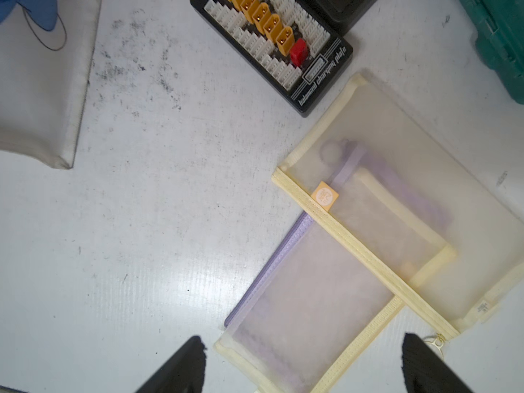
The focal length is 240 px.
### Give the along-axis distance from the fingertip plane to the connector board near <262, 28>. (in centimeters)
19.6 cm

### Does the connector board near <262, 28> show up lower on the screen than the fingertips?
no

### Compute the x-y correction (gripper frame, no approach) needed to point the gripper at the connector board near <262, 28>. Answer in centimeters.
left: 3.4 cm and up: 12.8 cm

